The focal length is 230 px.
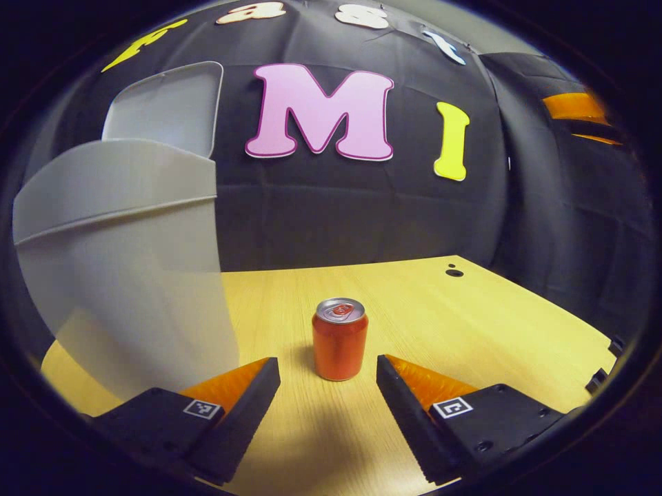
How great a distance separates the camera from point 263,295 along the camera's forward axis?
46.2cm

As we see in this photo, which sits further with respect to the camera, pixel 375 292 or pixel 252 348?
pixel 375 292

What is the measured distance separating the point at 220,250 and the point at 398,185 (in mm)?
511

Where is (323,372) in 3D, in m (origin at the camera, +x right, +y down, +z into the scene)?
(-0.010, 0.182, 0.243)

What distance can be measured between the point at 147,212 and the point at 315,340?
225mm

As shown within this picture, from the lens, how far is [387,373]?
112 mm

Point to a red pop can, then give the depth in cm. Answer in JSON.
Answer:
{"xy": [339, 339], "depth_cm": 22.4}

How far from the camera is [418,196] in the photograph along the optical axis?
1.891 feet

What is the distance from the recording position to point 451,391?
7.6cm

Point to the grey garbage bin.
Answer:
(121, 255)

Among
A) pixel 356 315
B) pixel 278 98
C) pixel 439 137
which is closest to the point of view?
pixel 356 315

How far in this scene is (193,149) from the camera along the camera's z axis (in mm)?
210

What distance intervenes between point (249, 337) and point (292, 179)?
0.395m

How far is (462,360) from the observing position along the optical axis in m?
0.260

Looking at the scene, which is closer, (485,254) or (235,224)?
(235,224)

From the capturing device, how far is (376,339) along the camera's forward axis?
330 mm

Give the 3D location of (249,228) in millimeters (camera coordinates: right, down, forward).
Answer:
(-201, -56, 519)

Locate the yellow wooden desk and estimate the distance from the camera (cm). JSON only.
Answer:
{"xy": [480, 331], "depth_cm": 32.5}

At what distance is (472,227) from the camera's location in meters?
0.669

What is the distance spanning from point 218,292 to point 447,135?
2.340 ft
